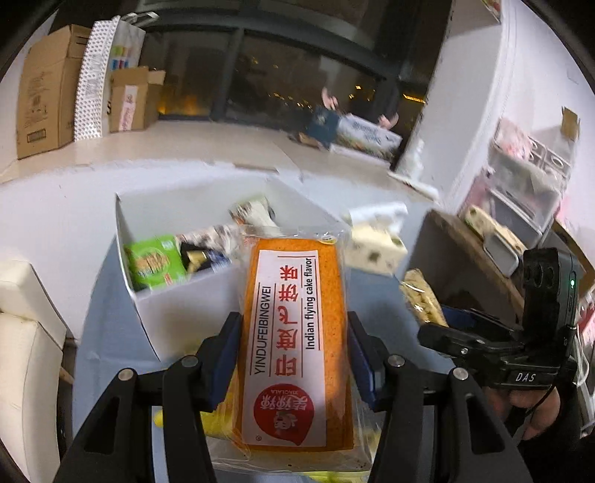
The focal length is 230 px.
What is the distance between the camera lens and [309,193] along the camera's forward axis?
48.6 cm

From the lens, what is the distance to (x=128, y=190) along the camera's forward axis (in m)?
0.343

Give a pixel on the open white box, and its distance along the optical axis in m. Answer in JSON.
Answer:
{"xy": [179, 308], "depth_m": 0.182}

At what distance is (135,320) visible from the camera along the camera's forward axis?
0.778ft

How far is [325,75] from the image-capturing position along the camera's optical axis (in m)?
0.743

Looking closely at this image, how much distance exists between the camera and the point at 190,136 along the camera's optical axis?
50.3cm

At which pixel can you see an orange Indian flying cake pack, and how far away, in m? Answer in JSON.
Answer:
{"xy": [294, 334], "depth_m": 0.110}

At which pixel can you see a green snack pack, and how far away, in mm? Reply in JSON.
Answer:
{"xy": [154, 262], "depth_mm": 248}

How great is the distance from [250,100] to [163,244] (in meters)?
0.779

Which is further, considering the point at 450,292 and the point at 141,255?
the point at 450,292

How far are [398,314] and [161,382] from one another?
40.0 centimetres

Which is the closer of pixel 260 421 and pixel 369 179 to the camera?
pixel 260 421

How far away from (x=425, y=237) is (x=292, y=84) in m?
0.800

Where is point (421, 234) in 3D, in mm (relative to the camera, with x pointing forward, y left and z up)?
(711, -449, 80)

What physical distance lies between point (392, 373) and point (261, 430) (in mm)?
61

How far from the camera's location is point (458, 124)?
21.22 inches

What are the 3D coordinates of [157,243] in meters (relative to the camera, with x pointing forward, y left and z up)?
(0.271, 0.183, 0.018)

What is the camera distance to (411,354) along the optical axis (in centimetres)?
31.2

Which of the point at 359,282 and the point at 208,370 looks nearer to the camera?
the point at 208,370

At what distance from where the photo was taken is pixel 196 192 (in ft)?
1.100
